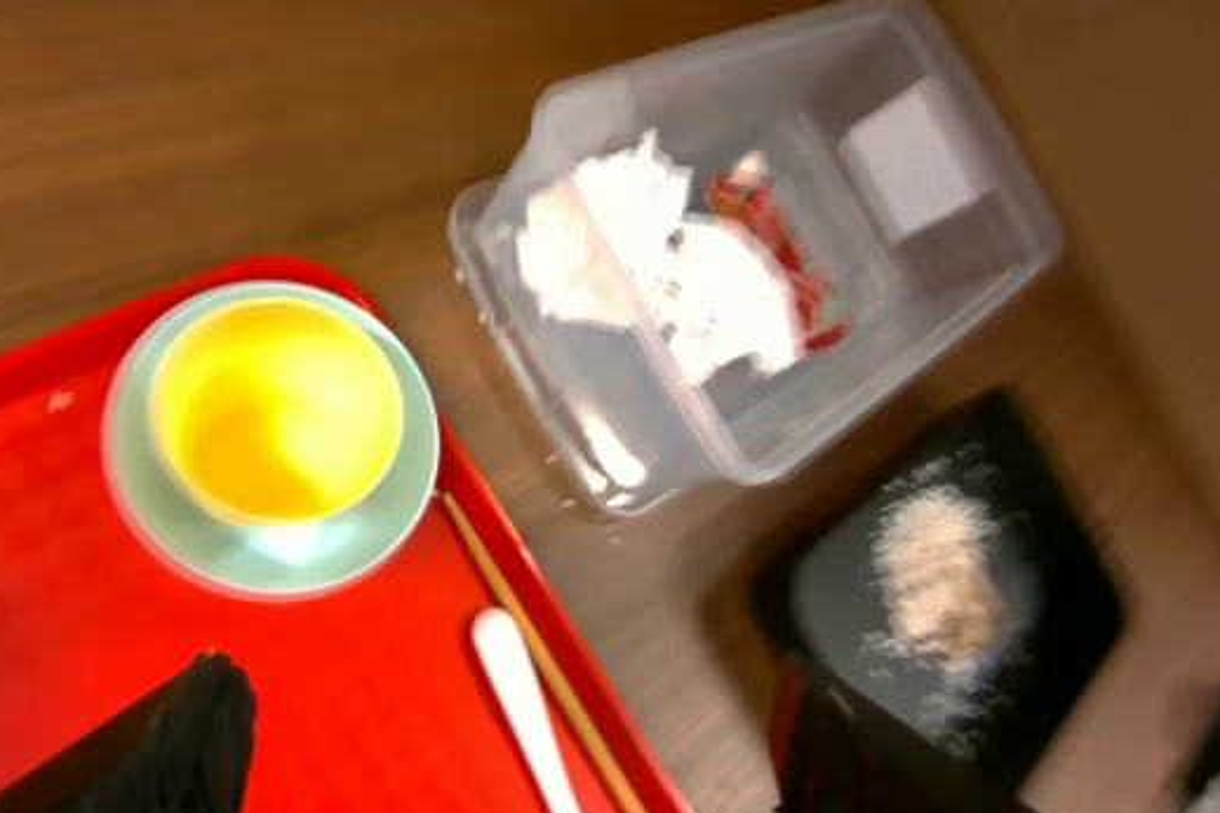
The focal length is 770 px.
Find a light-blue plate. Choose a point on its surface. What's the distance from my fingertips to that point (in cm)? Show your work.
Where the fingertips would meet: at (508, 693), depth ≈ 9.5 cm
Light-blue plate: at (273, 562), depth ≈ 26.5 cm
Ahead = object depth - fingertip depth = 26.5 - 9.5 = 17.0 cm
Right of the fingertips ≈ -8.3 cm
Down from the fingertips ≈ 1.5 cm
Total distance = sqrt(ahead^2 + right^2 + down^2) = sqrt(17.0^2 + (-8.3)^2 + 1.5^2) = 19.0 cm
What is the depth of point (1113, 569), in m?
0.499
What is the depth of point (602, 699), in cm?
34.4
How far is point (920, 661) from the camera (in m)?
0.453
